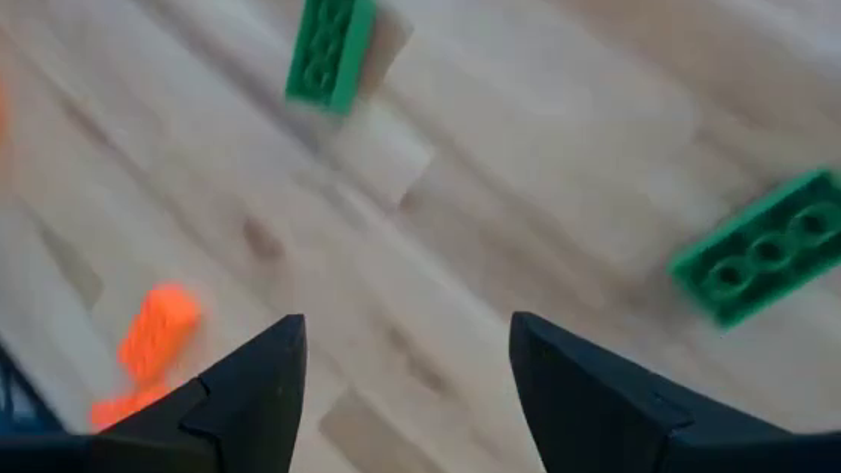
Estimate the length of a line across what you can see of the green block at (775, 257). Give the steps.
True size ≈ 3.5 cm
Edges: (746, 208), (794, 289)
Apparent size = √((794 - 746)² + (289 - 208)²) = 94 px
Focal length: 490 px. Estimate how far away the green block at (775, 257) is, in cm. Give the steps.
Depth = focal length · true size / apparent size = 490 · 3.5 / 94 = 18.2 cm
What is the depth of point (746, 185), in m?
0.205
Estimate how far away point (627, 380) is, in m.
0.072
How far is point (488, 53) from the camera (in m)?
0.241
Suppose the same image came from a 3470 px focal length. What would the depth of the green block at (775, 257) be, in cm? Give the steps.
Depth = focal length · true size / apparent size = 3470 · 3.5 / 94 = 129.2 cm
